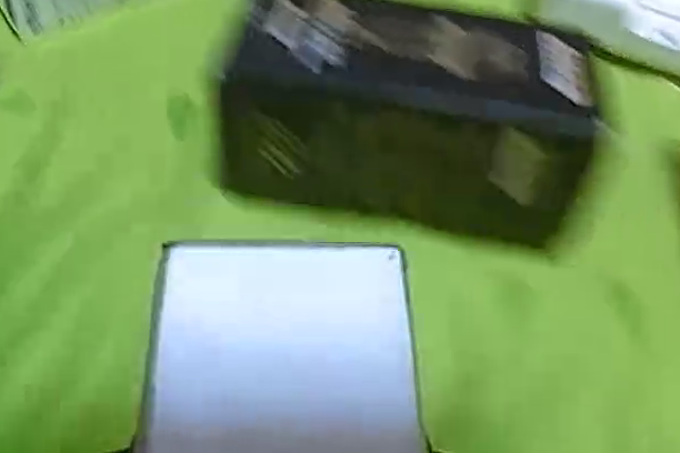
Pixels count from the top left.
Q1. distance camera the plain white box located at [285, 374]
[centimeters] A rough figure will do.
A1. 9 cm.

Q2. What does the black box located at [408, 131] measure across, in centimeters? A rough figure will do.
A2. 5 cm.

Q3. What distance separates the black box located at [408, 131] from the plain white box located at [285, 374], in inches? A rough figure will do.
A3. 3 in.

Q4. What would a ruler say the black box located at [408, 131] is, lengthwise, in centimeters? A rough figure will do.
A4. 8 cm.

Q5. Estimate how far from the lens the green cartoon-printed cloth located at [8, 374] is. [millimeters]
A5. 133 mm.

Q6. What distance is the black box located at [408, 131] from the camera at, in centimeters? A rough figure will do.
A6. 13 cm.

